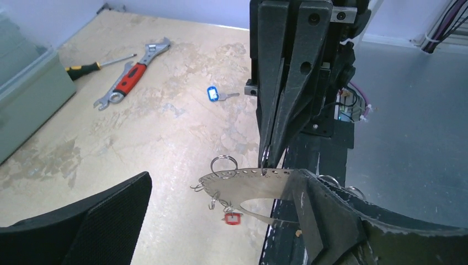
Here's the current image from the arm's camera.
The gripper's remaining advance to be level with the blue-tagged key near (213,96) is 35.4 cm.
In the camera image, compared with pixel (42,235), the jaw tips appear higher.
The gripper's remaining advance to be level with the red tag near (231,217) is 8.1 cm.
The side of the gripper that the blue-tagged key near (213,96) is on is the left.
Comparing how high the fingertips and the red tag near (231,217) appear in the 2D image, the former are higher.
